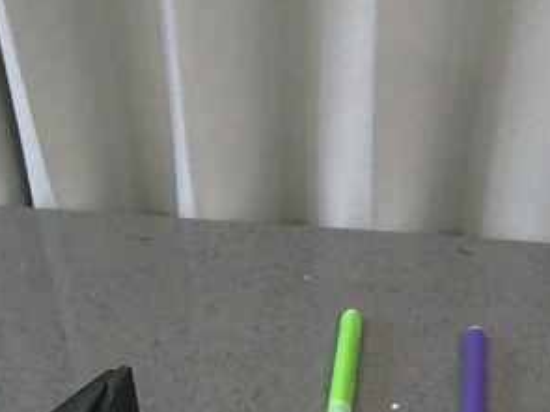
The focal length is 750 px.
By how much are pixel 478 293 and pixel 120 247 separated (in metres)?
0.314

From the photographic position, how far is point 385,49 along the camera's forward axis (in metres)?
0.591

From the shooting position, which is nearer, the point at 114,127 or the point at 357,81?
the point at 357,81

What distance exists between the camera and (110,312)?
587 mm

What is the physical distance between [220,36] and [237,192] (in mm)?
148

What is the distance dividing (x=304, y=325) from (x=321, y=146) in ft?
0.581

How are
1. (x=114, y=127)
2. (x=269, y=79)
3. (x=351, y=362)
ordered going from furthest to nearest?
(x=114, y=127)
(x=269, y=79)
(x=351, y=362)

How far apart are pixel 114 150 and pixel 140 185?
4.5cm

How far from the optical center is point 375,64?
0.596 m

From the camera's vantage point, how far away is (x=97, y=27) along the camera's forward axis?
2.132 feet

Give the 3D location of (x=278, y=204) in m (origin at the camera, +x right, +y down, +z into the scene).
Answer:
(0.005, -0.001, 0.714)

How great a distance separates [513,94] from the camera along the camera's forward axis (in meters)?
0.608

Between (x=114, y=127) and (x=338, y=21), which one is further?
(x=114, y=127)

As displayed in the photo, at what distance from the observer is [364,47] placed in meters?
0.595

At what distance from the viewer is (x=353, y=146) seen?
2.112 feet

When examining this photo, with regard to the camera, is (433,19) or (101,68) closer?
(433,19)

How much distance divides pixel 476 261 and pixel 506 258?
0.029m

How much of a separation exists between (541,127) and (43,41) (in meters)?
0.414

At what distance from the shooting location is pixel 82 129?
0.686 m

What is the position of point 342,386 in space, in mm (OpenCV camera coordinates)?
(44, 118, 478)

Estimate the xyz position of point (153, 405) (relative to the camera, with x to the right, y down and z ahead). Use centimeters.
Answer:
(-7.8, 13.0, 49.0)

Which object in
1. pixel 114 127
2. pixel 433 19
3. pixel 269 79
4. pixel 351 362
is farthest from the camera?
pixel 114 127

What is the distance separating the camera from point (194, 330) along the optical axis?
1.840 ft
